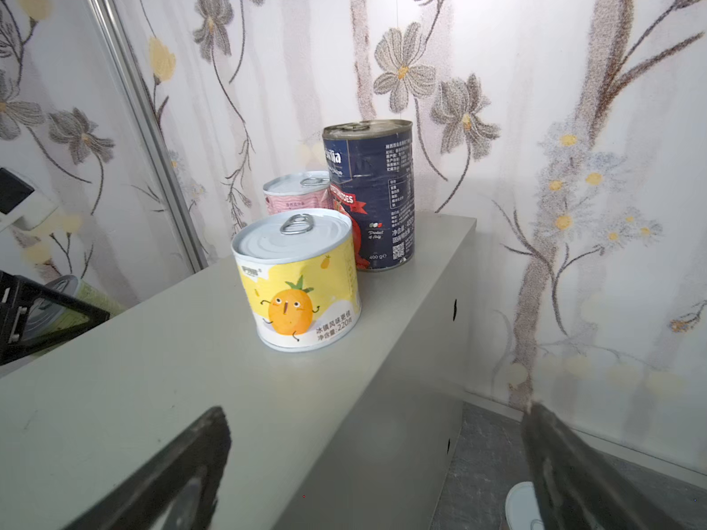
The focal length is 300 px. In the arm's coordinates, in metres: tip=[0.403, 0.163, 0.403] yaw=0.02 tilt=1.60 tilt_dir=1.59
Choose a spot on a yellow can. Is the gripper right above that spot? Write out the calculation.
Yellow can: pixel (293, 252)
Going straight down, the gripper lands at: (382, 511)
Offset right in the picture ≈ -0.043 m
Offset up in the picture ≈ 0.094 m
Picture right, in the arm's axes = (cos(yaw), sin(yaw)) = (cos(0.02), sin(0.02)) = (1.000, 0.020)
Picture up, in the arm's axes = (-sin(yaw), cos(yaw)) = (-0.020, 1.000)
Move = offset right × picture right + offset up × picture up = -0.043 × (1.000, 0.020) + 0.094 × (-0.020, 1.000) = (-0.045, 0.093) m
Target = tip + move = (0.403, 0.163) + (-0.045, 0.093) = (0.358, 0.256) m
Length of the move = √((-0.045)² + 0.093²) = 0.103 m
Lined up (within 0.02 m)? 0.103 ≥ 0.02, so no
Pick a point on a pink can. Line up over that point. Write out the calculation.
Pink can: pixel (298, 190)
Going straight down, the gripper lands at: (382, 511)
Offset right in the picture ≈ -0.065 m
Offset up in the picture ≈ 0.210 m
Picture right, in the arm's axes = (cos(yaw), sin(yaw)) = (cos(0.02), sin(0.02)) = (1.000, 0.020)
Picture up, in the arm's axes = (-sin(yaw), cos(yaw)) = (-0.020, 1.000)
Move = offset right × picture right + offset up × picture up = -0.065 × (1.000, 0.020) + 0.210 × (-0.020, 1.000) = (-0.069, 0.209) m
Target = tip + move = (0.403, 0.163) + (-0.069, 0.209) = (0.334, 0.372) m
Length of the move = √((-0.069)² + 0.209²) = 0.220 m
Lined up before moving (within 0.02 m)? 0.220 ≥ 0.02, so no
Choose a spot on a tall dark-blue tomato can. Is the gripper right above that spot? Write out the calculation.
Tall dark-blue tomato can: pixel (367, 147)
Going straight down, the gripper lands at: (382, 511)
Offset right in the picture ≈ 0.002 m
Offset up in the picture ≈ 0.163 m
Picture right, in the arm's axes = (cos(yaw), sin(yaw)) = (cos(0.02), sin(0.02)) = (1.000, 0.020)
Picture up, in the arm's axes = (-sin(yaw), cos(yaw)) = (-0.020, 1.000)
Move = offset right × picture right + offset up × picture up = 0.002 × (1.000, 0.020) + 0.163 × (-0.020, 1.000) = (-0.001, 0.163) m
Target = tip + move = (0.403, 0.163) + (-0.001, 0.163) = (0.402, 0.326) m
Length of the move = √((-0.001)² + 0.163²) = 0.163 m
Lined up (within 0.02 m)? 0.163 ≥ 0.02, so no
